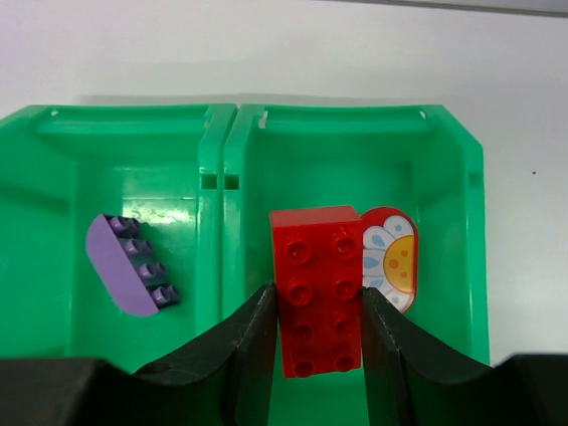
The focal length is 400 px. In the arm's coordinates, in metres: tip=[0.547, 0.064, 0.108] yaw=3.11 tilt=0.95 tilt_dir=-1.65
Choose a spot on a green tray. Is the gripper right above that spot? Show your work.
Green tray: at (208, 195)
Where the gripper would land: (318, 294)
Offset right in the picture ≈ -0.047 m
Offset up in the picture ≈ 0.043 m
Picture right, in the arm's axes = (cos(yaw), sin(yaw)) = (cos(3.11), sin(3.11)) = (-1.000, 0.032)
Picture up, in the arm's axes = (-sin(yaw), cos(yaw)) = (-0.032, -1.000)
Move = offset right × picture right + offset up × picture up = -0.047 × (-1.000, 0.032) + 0.043 × (-0.032, -1.000) = (0.046, -0.045) m
New position = tip + move = (0.547, 0.064) + (0.046, -0.045) = (0.593, 0.019) m
Length of the move = √(0.046² + (-0.045)²) = 0.064 m
Lined up (within 0.02 m)? 0.064 ≥ 0.02, so no
